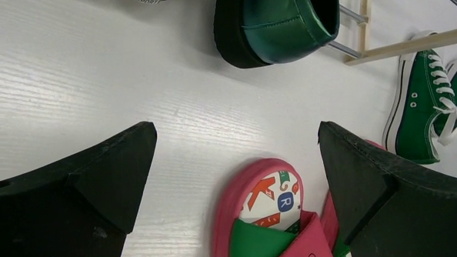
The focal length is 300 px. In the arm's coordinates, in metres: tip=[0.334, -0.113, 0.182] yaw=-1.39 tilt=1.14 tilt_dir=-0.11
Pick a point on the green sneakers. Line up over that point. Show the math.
Green sneakers: pixel (423, 105)
Going straight down, the gripper lands at: (147, 135)
Offset right in the picture ~ 0.410 m
Offset up in the picture ~ 0.050 m
Picture right, in the arm's axes = (cos(yaw), sin(yaw)) = (cos(-1.39), sin(-1.39)) = (0.180, -0.984)
Picture up, in the arm's axes = (-sin(yaw), cos(yaw)) = (0.984, 0.180)
Move = offset right * picture right + offset up * picture up = 0.410 * (0.180, -0.984) + 0.050 * (0.984, 0.180) = (0.123, -0.394) m
Target = tip + move = (0.334, -0.113) + (0.123, -0.394) = (0.457, -0.507) m
Distance to move = sqrt(0.123**2 + (-0.394)**2) = 0.413 m
Lined up already (within 0.02 m)? 0.413 >= 0.02, so no
